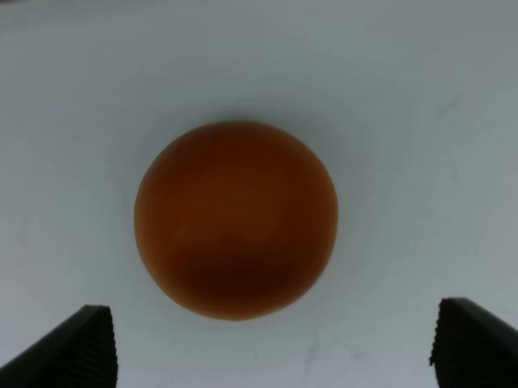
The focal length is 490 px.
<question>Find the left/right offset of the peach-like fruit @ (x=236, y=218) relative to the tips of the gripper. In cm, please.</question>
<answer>left 1.1 centimetres</answer>
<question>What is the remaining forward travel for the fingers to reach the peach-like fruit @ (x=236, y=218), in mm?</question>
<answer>18 millimetres</answer>
